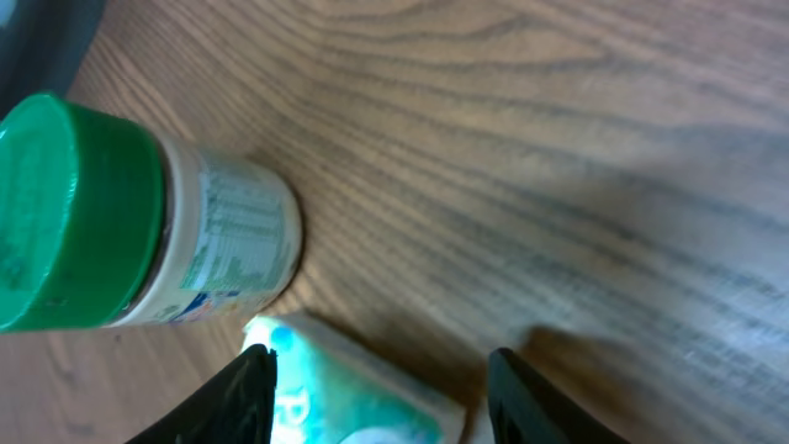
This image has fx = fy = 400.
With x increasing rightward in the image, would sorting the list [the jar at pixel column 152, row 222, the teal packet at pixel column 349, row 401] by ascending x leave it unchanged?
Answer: Yes.
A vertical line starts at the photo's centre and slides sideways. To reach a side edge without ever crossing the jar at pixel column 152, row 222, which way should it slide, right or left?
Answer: Right.
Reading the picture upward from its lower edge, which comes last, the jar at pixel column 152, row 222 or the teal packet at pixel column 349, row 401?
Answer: The jar.
